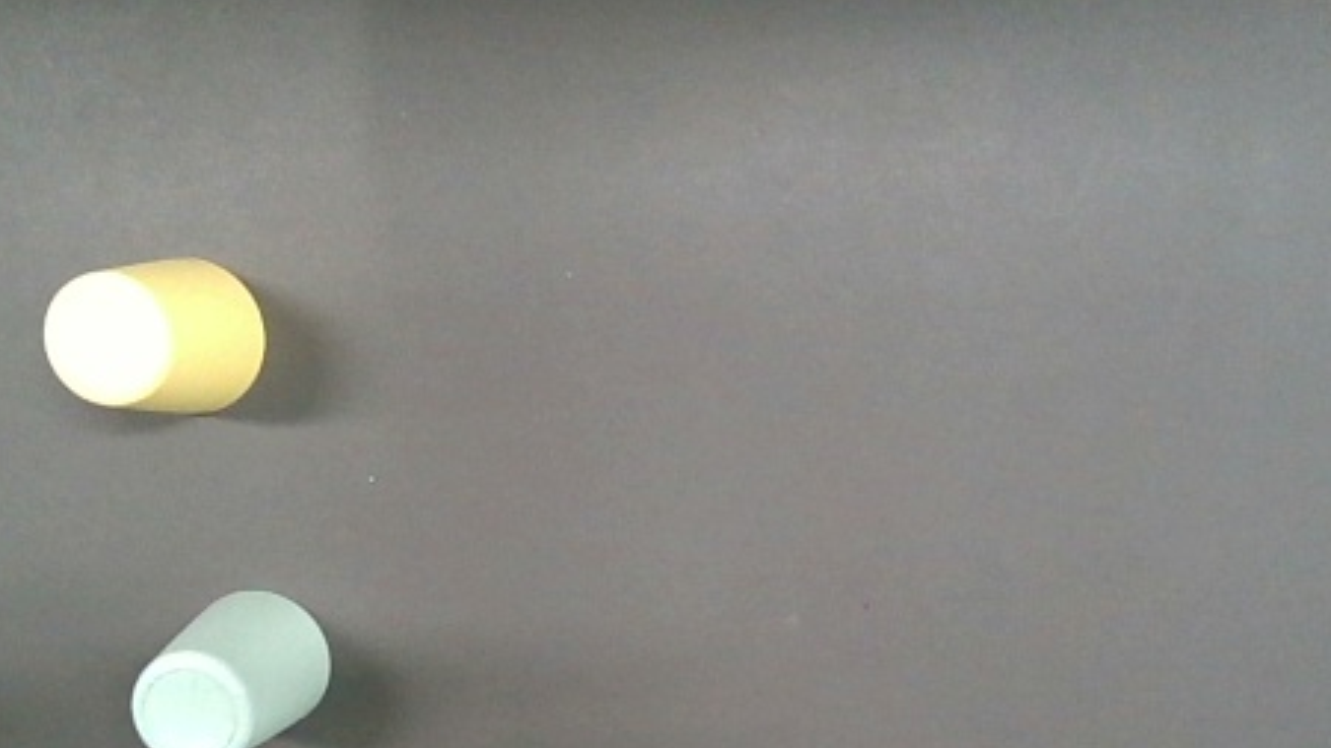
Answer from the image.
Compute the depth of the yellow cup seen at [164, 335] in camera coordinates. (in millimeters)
488 millimeters

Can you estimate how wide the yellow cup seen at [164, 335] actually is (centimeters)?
6.7 centimeters

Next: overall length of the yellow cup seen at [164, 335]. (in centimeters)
10.2 centimeters

